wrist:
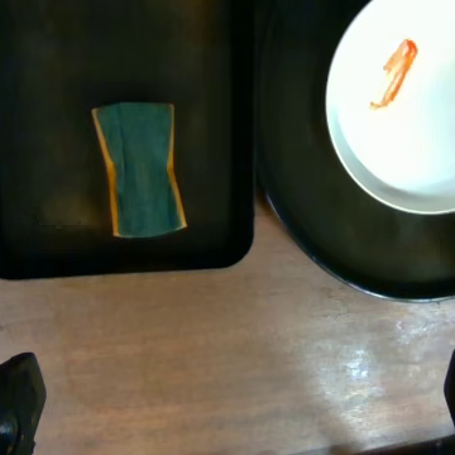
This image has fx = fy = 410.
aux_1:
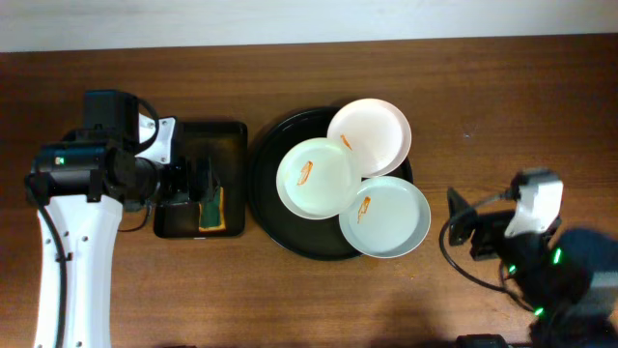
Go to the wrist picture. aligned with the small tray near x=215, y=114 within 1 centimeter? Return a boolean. false
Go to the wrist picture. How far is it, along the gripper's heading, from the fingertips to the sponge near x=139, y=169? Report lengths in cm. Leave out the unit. 20.1
